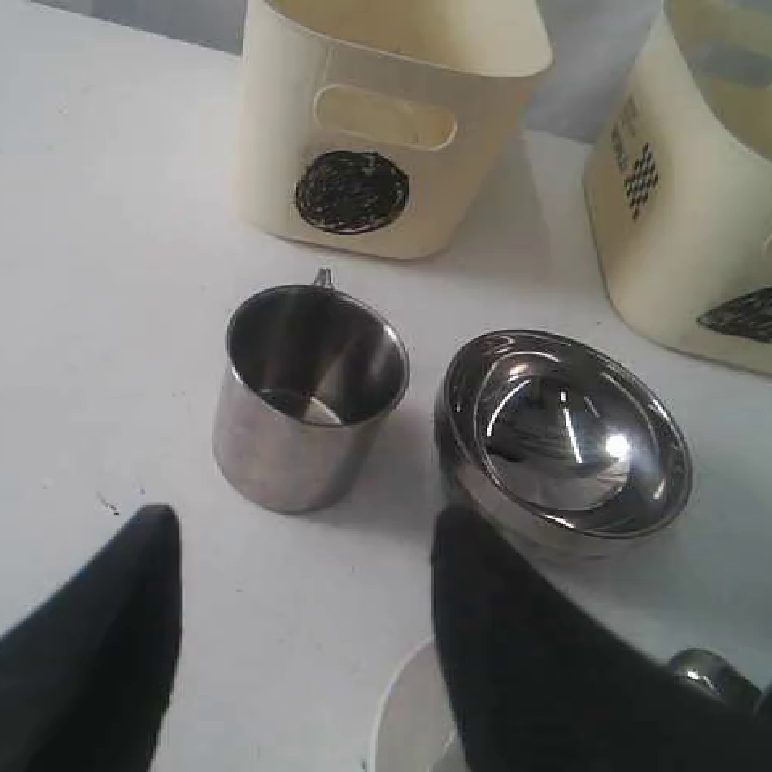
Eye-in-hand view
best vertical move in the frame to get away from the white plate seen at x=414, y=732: up
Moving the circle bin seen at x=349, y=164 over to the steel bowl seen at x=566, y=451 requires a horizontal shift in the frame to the right.
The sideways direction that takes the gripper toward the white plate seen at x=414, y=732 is right.
